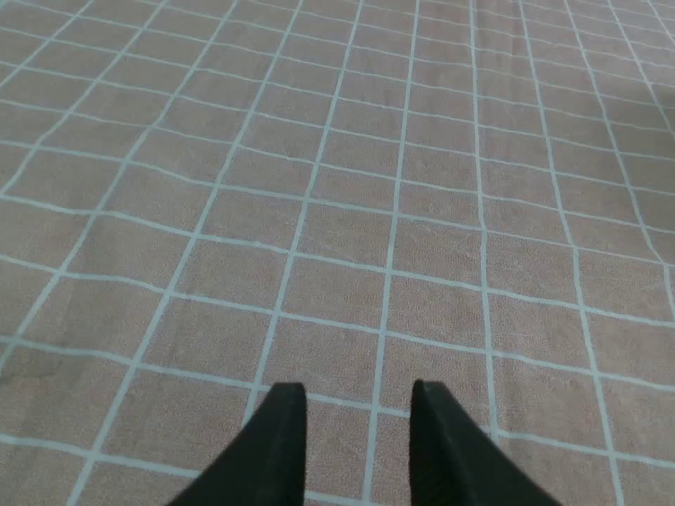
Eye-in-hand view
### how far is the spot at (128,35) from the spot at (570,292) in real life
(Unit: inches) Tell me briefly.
13.0 inches

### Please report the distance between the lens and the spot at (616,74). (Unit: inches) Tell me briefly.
The spot at (616,74) sits about 19.7 inches away.

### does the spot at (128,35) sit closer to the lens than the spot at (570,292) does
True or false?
False.

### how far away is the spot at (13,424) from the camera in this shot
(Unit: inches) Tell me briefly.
Close to 8.9 inches.

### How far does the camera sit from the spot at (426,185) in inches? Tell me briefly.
Looks like 14.2 inches.

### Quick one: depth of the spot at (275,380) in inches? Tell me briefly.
Maybe 10.0 inches.

